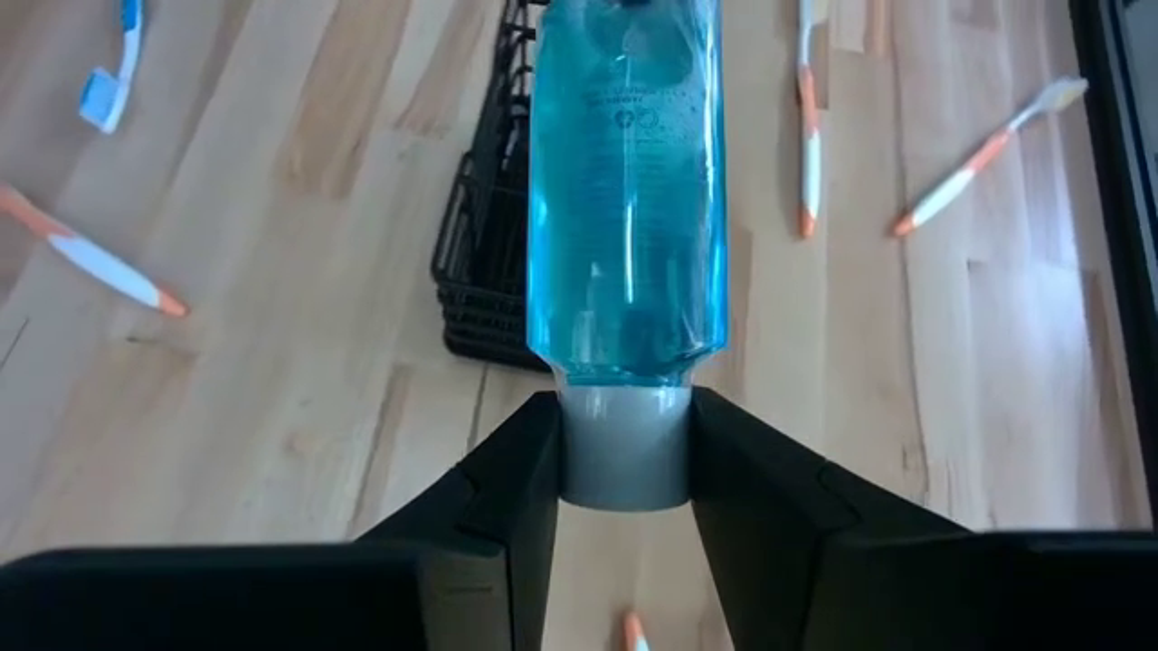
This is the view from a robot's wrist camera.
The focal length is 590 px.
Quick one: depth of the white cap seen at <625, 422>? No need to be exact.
It's roughly 4 in from the lens.
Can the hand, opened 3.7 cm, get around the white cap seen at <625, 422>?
Yep
